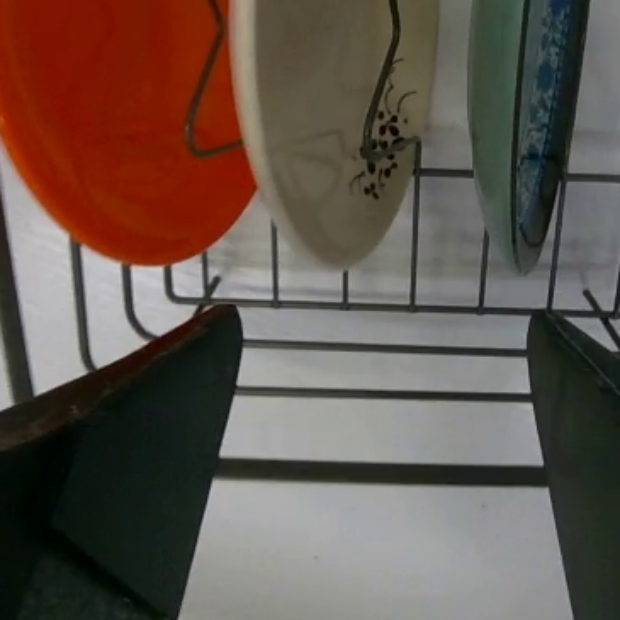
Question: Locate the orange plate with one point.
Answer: (85,39)

